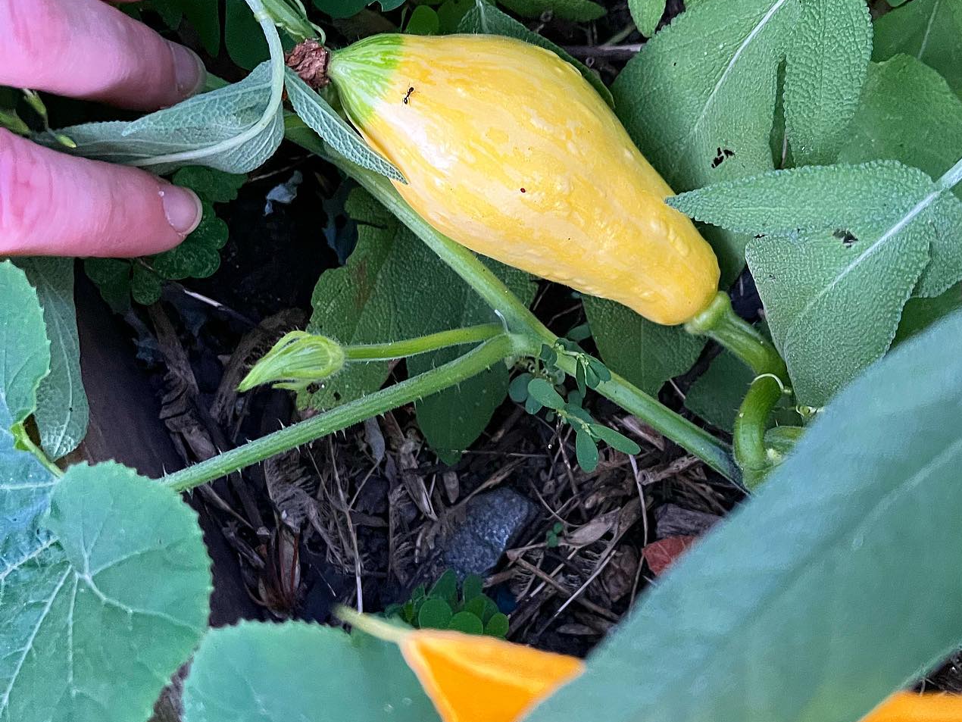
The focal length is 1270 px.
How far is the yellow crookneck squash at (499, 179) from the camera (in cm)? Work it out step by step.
Opposite edges: (332, 54), (715, 297)
True size ≈ 7.3 cm
Size in the image = √((715 − 332)² + (297 − 54)²) = 454 px
Depth = focal length × true size / size in the image = 1270 × 7.3 / 454 = 20.4 cm
